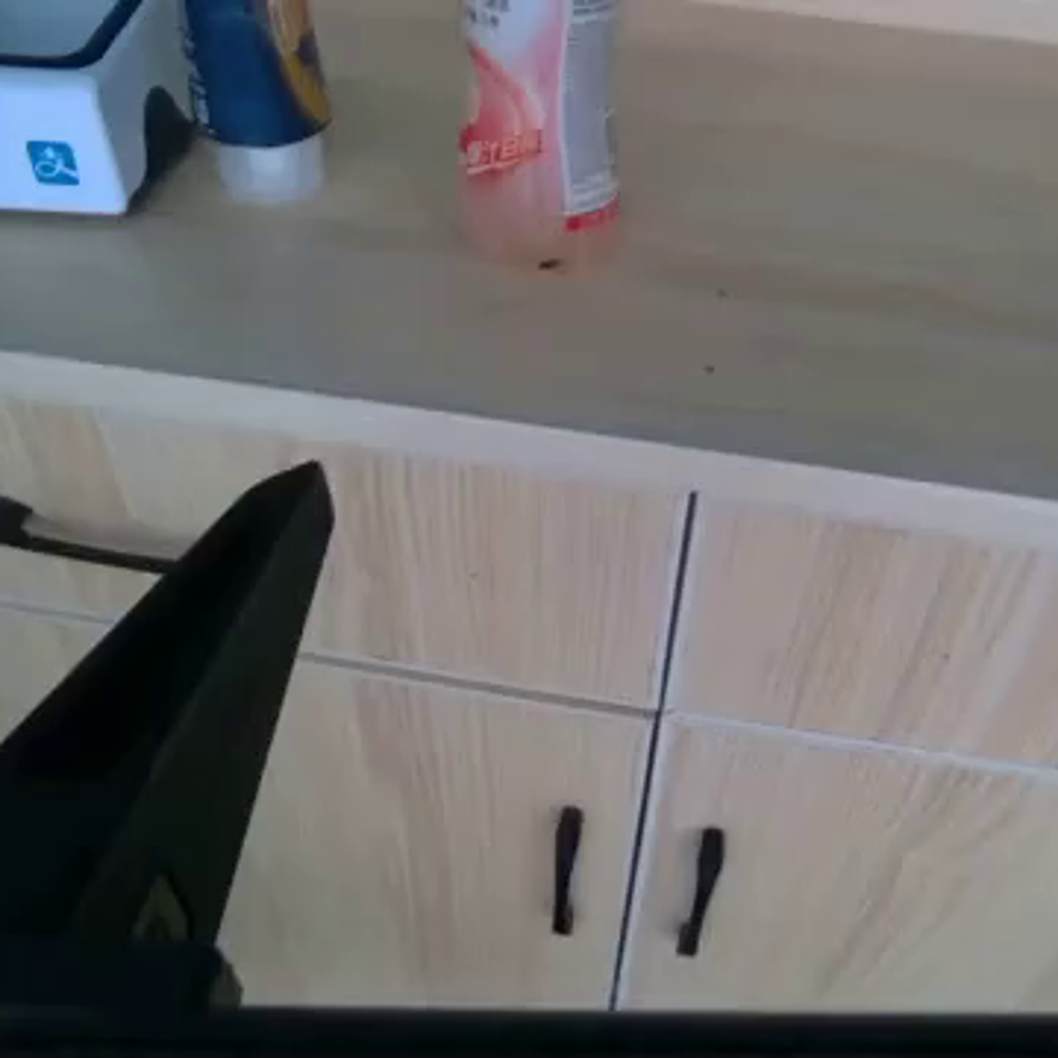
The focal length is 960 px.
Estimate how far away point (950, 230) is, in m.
0.455
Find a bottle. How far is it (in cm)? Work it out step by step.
Location: (548, 210)
Opposite edges: (462, 135), (612, 135)
Size in pixels = 612 - 462 = 150 px
Real size ~ 5.6 cm
Depth = focal length * real size / size in pixels = 960 * 5.6 / 150 = 35.8 cm
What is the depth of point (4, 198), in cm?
38.0
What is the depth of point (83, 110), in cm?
36.4
